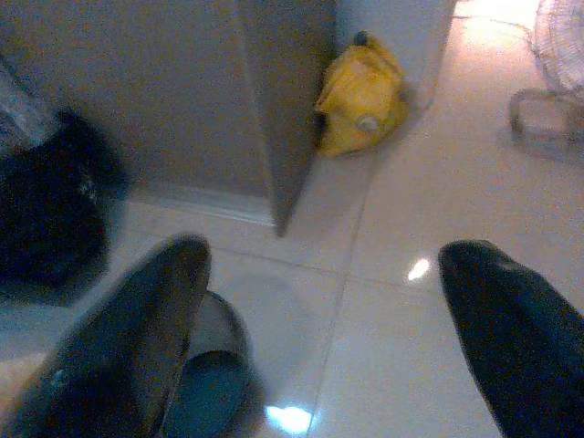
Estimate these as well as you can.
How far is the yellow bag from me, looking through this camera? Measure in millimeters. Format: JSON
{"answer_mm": 923}

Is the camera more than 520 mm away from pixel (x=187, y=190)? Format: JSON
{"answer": true}

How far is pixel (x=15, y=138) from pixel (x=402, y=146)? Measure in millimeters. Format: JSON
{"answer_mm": 935}

